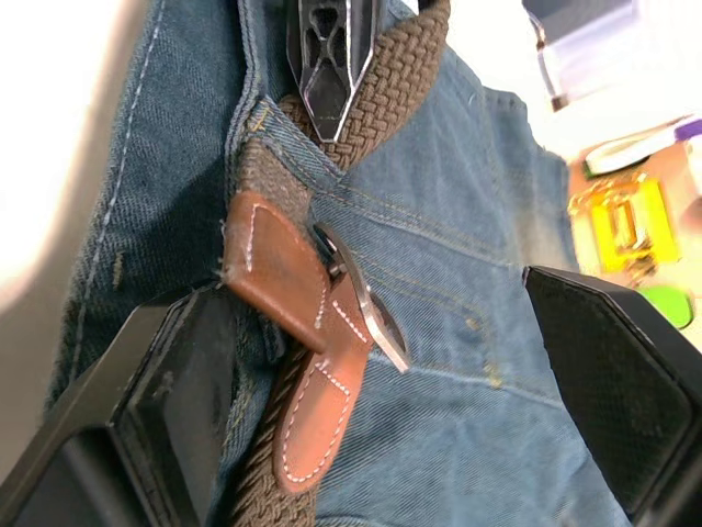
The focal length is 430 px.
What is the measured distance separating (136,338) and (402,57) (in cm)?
13.7

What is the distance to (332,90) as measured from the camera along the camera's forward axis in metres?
0.147

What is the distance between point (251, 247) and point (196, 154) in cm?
5.2

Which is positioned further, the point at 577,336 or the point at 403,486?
the point at 403,486

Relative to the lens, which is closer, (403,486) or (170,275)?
(170,275)

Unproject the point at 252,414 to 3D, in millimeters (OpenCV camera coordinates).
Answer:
(-24, 39, 109)

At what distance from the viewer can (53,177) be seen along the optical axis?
98mm

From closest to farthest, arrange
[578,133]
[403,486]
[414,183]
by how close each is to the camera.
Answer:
[403,486] → [414,183] → [578,133]

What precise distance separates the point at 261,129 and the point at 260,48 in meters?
0.030

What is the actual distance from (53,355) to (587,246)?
561 mm

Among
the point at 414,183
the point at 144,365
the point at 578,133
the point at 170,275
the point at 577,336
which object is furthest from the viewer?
the point at 578,133

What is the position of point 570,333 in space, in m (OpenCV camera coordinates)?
(0.044, 0.014, 0.083)

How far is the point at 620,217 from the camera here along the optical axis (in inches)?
19.97

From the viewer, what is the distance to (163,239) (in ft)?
0.347

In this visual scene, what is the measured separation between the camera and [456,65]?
332 millimetres

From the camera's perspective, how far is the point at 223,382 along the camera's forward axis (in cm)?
8.1

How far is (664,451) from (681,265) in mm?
507

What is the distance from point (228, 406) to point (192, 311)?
24 millimetres

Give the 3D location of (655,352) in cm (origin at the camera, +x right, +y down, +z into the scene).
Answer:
(4.5, 1.4, 6.2)

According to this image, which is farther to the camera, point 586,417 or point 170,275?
point 170,275

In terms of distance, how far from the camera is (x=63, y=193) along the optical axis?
3.89 inches

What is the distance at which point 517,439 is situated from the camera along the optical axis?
0.805ft

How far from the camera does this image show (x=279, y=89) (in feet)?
0.492
